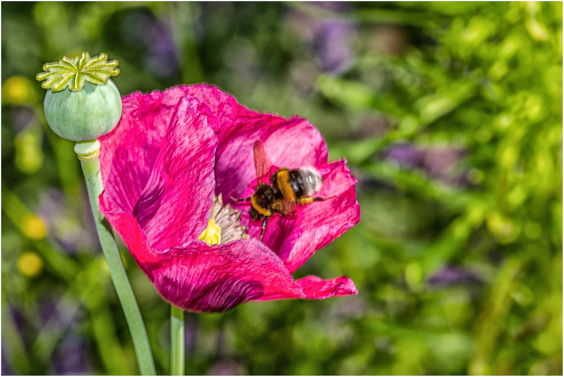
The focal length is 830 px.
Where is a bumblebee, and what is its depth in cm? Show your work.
Pixel: (281, 188)
Endpoints: (231, 198), (323, 180)
Size in pixels = sqrt((323 - 231)^2 + (198 - 180)^2) = 94 px
True size: about 2.7 cm
Depth = focal length * true size / size in pixels = 830 * 2.7 / 94 = 23.8 cm
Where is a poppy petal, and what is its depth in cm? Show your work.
Pixel: (206, 269)
Endpoints: (103, 213), (304, 296)
Size in pixels = sqrt((304 - 103)^2 + (296 - 213)^2) = 217 px
True size: about 5.3 cm
Depth = focal length * true size / size in pixels = 830 * 5.3 / 217 = 20.3 cm
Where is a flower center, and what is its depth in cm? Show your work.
Pixel: (223, 224)
Endpoints: (220, 194), (221, 243)
Size in pixels = sqrt((221 - 220)^2 + (243 - 194)^2) = 49 px
True size: about 1.5 cm
Depth = focal length * true size / size in pixels = 830 * 1.5 / 49 = 25.4 cm
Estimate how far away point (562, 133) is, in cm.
32.6
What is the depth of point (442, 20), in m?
0.361
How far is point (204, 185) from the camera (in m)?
0.201
